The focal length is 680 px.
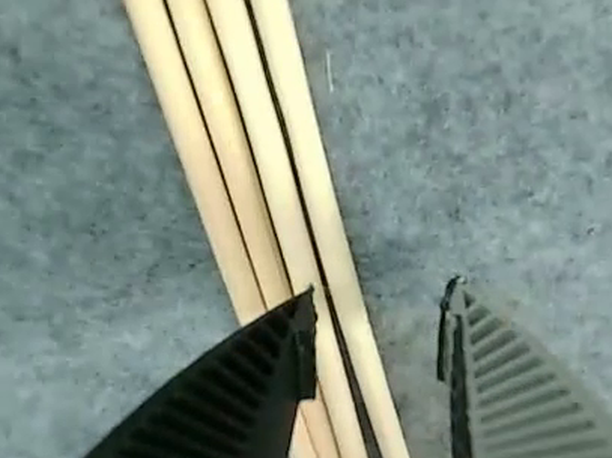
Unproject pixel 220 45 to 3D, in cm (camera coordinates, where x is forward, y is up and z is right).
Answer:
(11.2, 3.0, -1.4)

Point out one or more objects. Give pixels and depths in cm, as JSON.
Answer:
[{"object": "chopsticks", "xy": [238, 105], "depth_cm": 11.8}]

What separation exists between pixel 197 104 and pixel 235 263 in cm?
3.0

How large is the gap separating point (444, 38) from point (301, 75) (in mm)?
24

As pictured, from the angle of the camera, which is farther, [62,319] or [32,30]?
[62,319]

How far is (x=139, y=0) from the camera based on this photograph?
0.353 ft

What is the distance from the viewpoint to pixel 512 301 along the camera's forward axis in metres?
0.132

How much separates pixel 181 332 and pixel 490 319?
6.3cm

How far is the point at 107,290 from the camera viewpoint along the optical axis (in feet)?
0.448

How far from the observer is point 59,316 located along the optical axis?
0.140 meters

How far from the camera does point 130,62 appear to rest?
115mm

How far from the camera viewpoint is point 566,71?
0.364ft

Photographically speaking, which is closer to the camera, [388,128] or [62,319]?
[388,128]

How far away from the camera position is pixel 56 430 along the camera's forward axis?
15.4 centimetres

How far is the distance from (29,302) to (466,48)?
0.096 m

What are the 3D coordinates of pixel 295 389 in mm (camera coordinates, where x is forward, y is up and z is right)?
(118, -28, -2)

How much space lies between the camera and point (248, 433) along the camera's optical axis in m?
0.097
